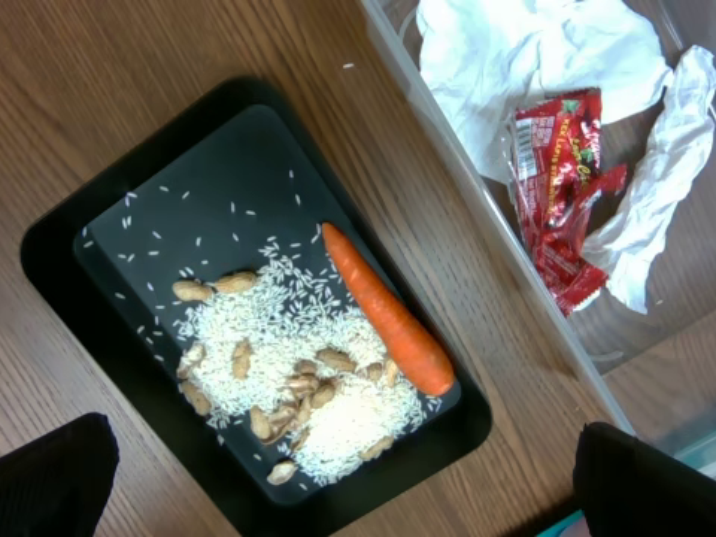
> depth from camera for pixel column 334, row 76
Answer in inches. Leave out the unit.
12.0
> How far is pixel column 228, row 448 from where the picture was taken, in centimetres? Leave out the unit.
35.2
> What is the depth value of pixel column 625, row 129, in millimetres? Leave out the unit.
314
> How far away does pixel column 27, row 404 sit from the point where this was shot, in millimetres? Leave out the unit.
340
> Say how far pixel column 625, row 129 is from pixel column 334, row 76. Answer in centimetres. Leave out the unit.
19.0
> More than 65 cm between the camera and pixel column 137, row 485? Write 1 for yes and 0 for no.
0
